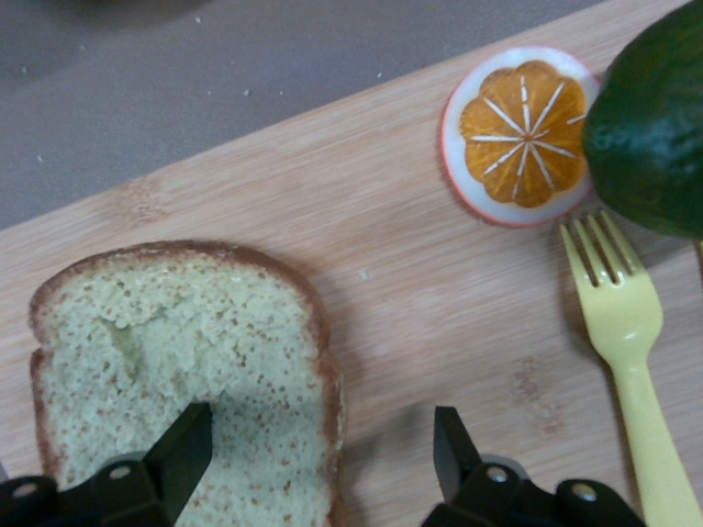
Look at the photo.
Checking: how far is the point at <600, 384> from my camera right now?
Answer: 16.0 centimeters.
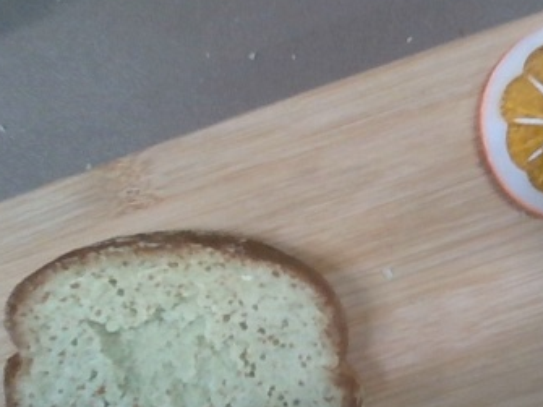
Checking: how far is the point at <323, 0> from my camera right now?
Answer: 20.3 centimeters.
